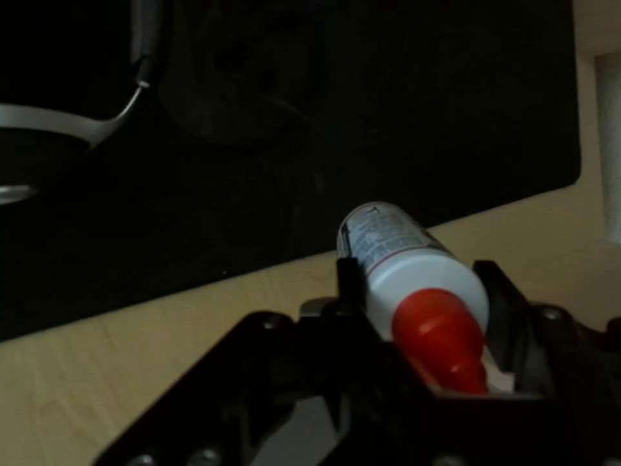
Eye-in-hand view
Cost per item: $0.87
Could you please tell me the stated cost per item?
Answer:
It is $0.87.
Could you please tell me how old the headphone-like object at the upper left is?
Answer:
I'm sorry, but its age can't be told from the photo.
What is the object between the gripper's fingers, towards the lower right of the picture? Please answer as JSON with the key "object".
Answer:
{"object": "bottle"}
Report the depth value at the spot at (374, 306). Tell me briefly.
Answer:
Roughly 14 centimeters.
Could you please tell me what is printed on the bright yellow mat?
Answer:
Actually, the mat is black.
